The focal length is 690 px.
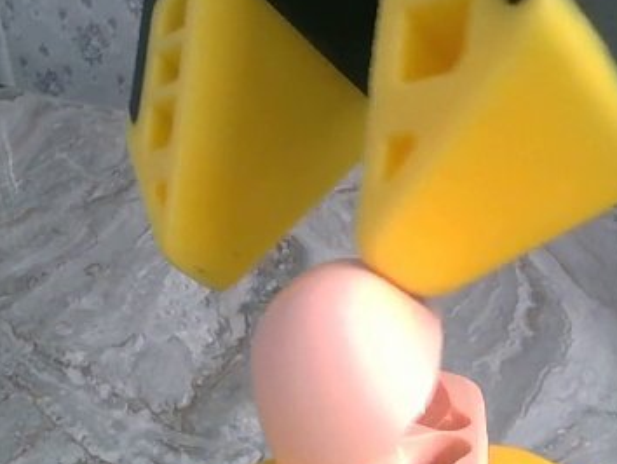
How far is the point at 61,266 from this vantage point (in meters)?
0.522

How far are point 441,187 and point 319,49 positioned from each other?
0.244 ft

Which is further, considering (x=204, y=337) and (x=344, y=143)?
(x=204, y=337)

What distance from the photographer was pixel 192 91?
122mm

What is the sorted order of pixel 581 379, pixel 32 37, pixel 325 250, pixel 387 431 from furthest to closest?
pixel 32 37
pixel 325 250
pixel 581 379
pixel 387 431

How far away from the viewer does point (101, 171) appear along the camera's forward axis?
62.2 cm

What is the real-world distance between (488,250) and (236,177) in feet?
0.196

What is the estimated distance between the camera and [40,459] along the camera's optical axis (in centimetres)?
39.4

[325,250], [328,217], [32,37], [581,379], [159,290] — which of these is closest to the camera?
[581,379]

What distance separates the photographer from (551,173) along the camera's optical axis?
0.073 metres

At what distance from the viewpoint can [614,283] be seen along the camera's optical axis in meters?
0.550

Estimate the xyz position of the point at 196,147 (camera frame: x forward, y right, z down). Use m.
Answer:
(0.121, -0.019, -0.015)

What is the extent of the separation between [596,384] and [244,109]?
416 mm

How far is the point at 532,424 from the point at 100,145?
0.455m

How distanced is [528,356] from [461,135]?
1.456 feet

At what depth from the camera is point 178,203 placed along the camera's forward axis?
0.119 meters

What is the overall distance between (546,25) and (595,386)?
45.2 centimetres

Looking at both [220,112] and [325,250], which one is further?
[325,250]

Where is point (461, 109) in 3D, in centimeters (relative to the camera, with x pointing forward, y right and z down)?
(6.9, 1.6, -1.3)

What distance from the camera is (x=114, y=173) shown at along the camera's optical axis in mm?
621

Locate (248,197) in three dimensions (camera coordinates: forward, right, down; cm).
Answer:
(12.7, -1.1, -0.6)

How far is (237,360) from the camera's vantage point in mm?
459

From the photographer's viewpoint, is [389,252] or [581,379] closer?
[389,252]
